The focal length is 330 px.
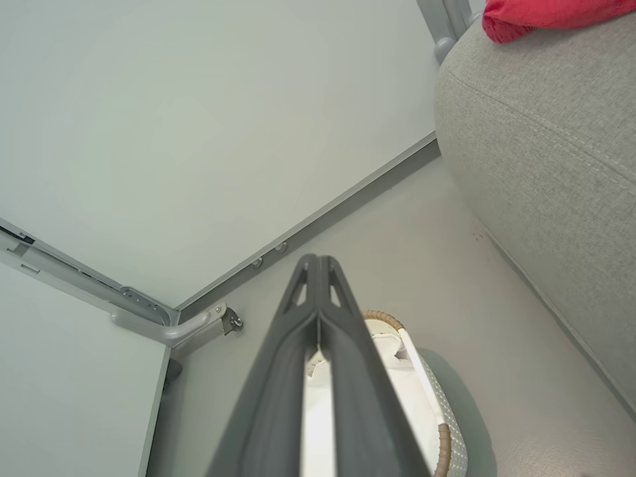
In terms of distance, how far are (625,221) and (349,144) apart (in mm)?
620

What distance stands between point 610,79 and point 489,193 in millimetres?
147

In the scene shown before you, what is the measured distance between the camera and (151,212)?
0.821 meters

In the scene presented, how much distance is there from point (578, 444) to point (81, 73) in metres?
0.975

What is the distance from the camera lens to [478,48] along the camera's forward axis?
35.5cm

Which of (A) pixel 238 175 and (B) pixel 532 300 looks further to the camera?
(A) pixel 238 175

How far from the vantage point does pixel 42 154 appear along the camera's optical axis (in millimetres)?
691

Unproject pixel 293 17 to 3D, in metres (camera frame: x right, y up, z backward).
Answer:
(-0.044, 0.398, -0.611)

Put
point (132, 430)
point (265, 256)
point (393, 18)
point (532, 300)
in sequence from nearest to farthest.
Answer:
point (532, 300) < point (393, 18) < point (132, 430) < point (265, 256)

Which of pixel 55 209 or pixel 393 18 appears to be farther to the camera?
pixel 55 209

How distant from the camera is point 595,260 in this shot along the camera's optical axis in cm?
22.4

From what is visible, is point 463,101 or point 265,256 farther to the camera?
point 265,256

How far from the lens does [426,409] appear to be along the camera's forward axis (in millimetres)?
426

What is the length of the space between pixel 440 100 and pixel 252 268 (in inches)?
31.07

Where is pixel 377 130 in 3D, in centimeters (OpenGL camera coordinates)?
(13.2, 24.2, -76.1)

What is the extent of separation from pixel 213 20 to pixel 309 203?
42.8 cm

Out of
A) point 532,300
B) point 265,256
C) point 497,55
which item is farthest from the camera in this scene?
point 265,256

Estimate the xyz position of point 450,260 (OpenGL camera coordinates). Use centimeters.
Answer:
(25.7, -4.2, -64.0)

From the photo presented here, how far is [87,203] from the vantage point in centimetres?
78.0

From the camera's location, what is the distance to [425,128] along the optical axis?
769mm

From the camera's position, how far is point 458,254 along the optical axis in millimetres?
639

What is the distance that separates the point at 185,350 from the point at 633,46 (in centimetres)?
112.3

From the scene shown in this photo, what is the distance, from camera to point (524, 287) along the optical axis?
527 millimetres
